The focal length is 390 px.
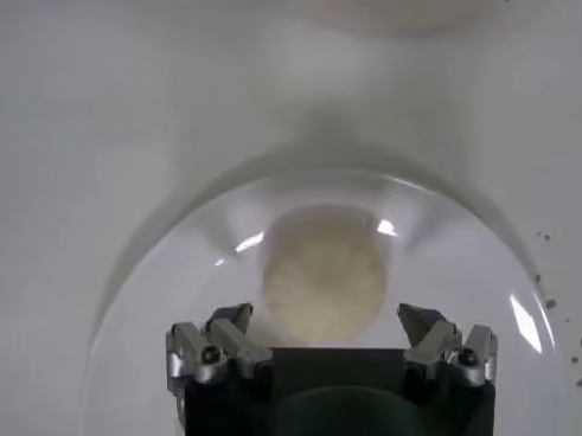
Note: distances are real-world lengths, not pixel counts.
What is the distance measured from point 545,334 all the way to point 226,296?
22.1 cm

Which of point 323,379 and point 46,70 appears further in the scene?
point 46,70

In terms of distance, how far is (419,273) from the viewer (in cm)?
26.7

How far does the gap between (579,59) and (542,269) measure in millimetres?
159

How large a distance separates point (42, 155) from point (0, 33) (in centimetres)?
8.6

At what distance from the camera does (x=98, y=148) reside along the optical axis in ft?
0.874

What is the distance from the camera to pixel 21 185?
265mm

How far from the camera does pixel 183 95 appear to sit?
0.882 feet

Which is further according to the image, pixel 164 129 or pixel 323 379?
pixel 164 129

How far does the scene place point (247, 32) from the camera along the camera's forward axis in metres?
0.270

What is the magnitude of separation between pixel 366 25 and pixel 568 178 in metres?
0.186

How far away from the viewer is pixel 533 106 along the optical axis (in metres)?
0.277

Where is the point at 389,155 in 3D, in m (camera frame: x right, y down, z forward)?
(0.070, -0.044, 0.273)

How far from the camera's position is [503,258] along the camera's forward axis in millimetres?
261

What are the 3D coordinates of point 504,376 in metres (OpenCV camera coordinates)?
(0.151, 0.112, 0.265)

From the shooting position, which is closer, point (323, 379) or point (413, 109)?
point (323, 379)

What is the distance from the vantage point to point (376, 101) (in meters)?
0.272

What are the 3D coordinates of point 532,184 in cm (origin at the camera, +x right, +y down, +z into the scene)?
(17.8, -2.5, 27.7)

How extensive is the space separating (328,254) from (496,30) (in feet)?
0.672

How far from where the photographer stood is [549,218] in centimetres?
27.7

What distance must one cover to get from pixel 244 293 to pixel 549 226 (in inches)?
8.92
